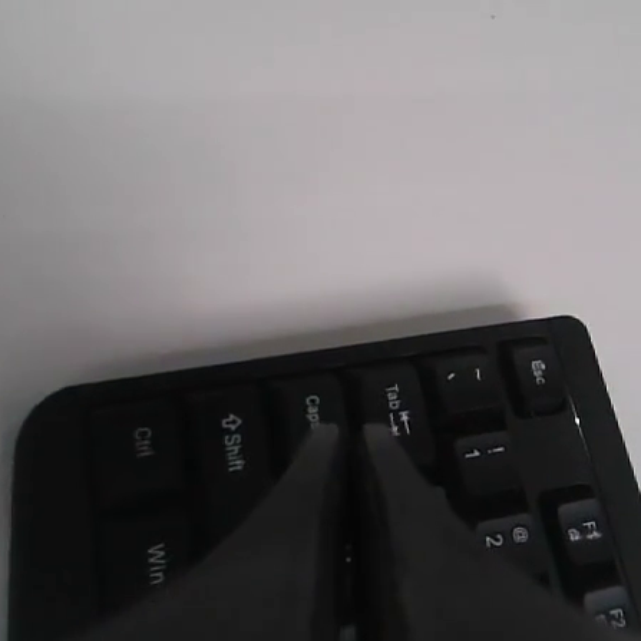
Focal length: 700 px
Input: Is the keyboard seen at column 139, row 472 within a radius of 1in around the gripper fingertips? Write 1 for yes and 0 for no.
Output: 0
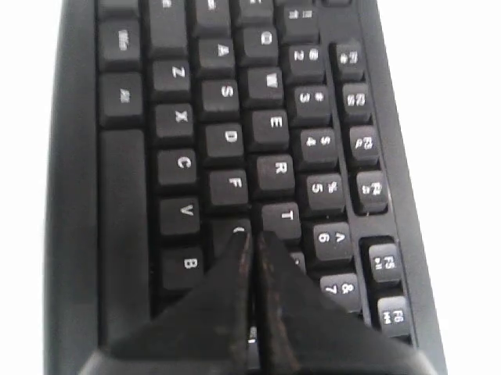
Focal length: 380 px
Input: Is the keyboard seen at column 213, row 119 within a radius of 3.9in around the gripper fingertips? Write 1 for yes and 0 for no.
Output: 1
